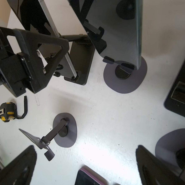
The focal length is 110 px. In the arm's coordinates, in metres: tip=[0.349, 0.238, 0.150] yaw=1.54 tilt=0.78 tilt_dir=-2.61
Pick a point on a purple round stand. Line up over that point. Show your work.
Purple round stand: pixel (127, 84)
Going straight down, the gripper lands at: (116, 128)
Offset right in the image ≈ 0.026 m
Offset up in the image ≈ 0.082 m
Image right, in the arm's axes = (cos(yaw), sin(yaw)) = (cos(1.54), sin(1.54)) = (0.031, 1.000)
Image up, in the arm's axes = (-sin(yaw), cos(yaw)) = (-1.000, 0.031)
Move = offset right × image right + offset up × image up = 0.026 × (0.031, 1.000) + 0.082 × (-1.000, 0.031) = (-0.081, 0.029) m
New position = tip + move = (0.349, 0.238) + (-0.081, 0.029) = (0.268, 0.267) m
Length of the move = √((-0.081)² + 0.029²) = 0.086 m
Lined up before moving (within 0.02 m)? 0.086 ≥ 0.02, so no
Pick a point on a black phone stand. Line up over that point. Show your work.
Black phone stand: pixel (83, 64)
Going straight down, the gripper lands at: (116, 128)
Offset right in the image ≈ -0.072 m
Offset up in the image ≈ 0.140 m
Image right, in the arm's axes = (cos(yaw), sin(yaw)) = (cos(1.54), sin(1.54)) = (0.031, 1.000)
Image up, in the arm's axes = (-sin(yaw), cos(yaw)) = (-1.000, 0.031)
Move = offset right × image right + offset up × image up = -0.072 × (0.031, 1.000) + 0.140 × (-1.000, 0.031) = (-0.142, -0.068) m
New position = tip + move = (0.349, 0.238) + (-0.142, -0.068) = (0.207, 0.170) m
Length of the move = √((-0.142)² + (-0.068)²) = 0.157 m
Lined up before moving (within 0.02 m)? 0.157 ≥ 0.02, so no
